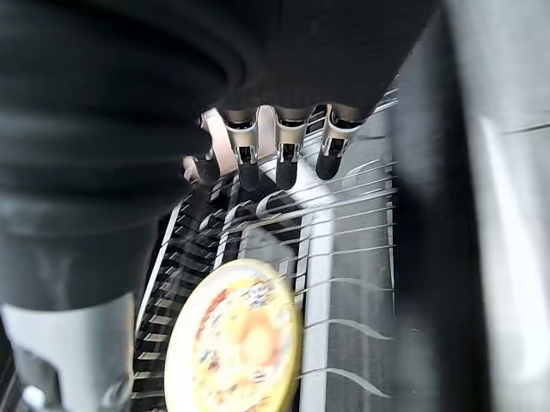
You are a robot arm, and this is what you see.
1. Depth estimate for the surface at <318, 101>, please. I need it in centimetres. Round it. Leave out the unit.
9
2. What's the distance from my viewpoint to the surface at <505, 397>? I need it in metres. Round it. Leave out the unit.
0.13
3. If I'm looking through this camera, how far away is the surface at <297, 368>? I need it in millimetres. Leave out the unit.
211
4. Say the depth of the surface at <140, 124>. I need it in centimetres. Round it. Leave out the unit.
5
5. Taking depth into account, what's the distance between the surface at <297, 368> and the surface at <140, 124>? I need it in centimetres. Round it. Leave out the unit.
21
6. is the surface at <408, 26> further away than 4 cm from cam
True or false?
True.
